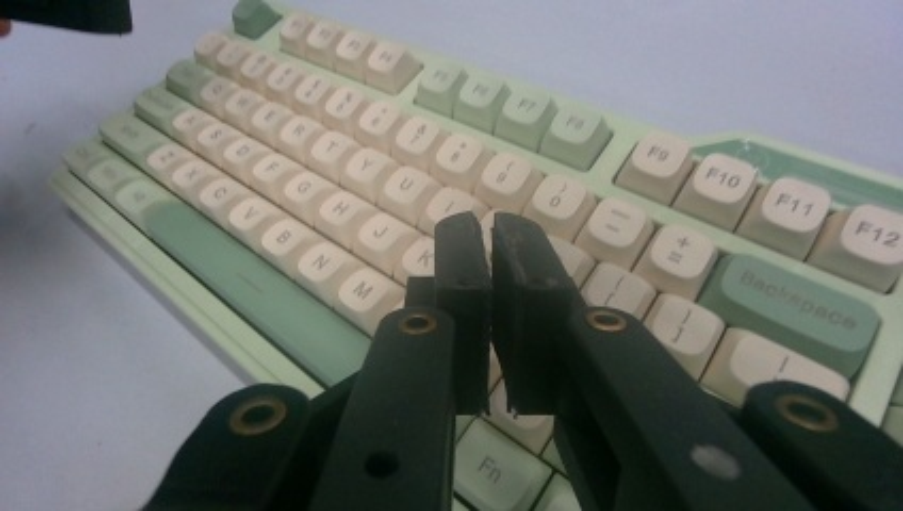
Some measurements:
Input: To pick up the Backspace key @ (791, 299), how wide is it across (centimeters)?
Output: About 1.7 cm
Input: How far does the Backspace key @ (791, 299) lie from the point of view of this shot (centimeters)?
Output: About 11.3 cm
